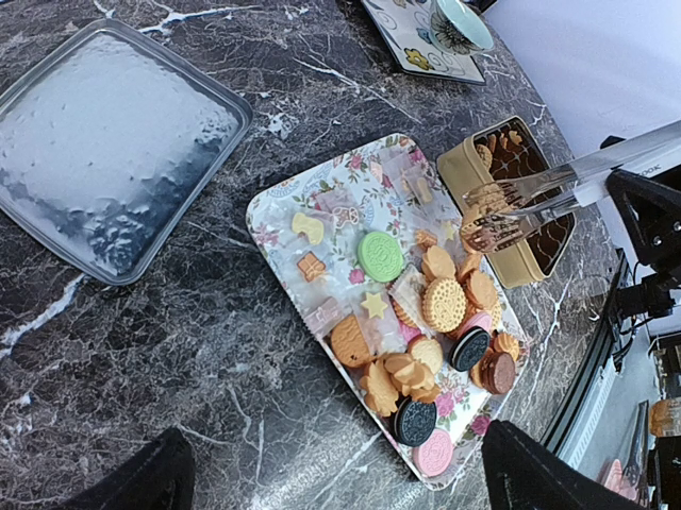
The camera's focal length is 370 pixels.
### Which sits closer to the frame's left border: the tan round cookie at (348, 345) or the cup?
the tan round cookie

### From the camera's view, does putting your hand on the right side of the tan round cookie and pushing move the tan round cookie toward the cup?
no

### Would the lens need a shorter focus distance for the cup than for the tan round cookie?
no

